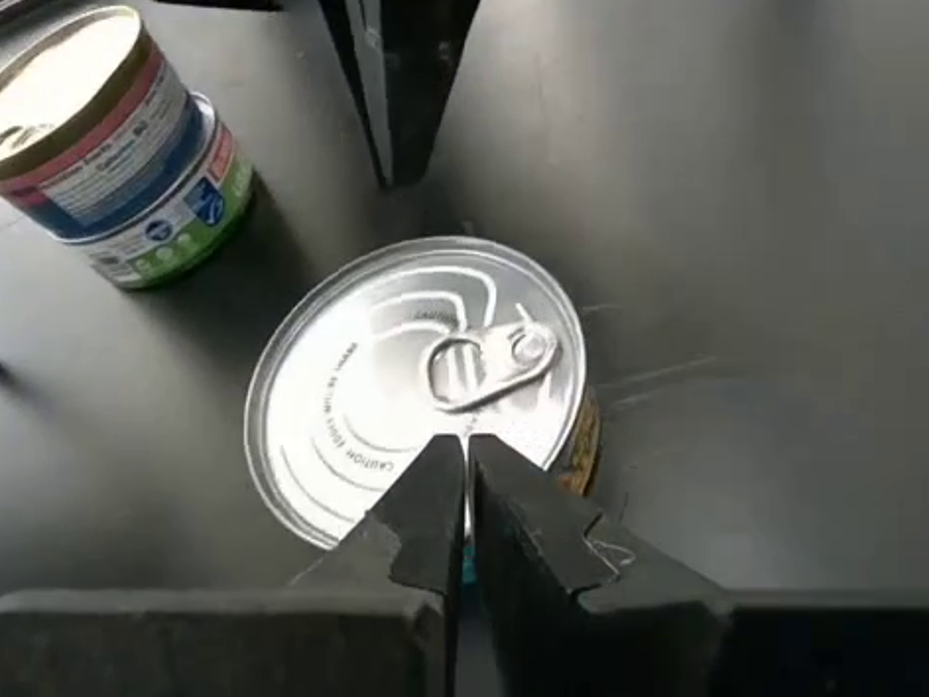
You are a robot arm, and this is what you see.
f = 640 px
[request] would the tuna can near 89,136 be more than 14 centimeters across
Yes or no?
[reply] No.
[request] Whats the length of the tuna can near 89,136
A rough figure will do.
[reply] 11 centimeters.
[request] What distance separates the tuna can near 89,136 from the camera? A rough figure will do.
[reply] 21 centimeters.
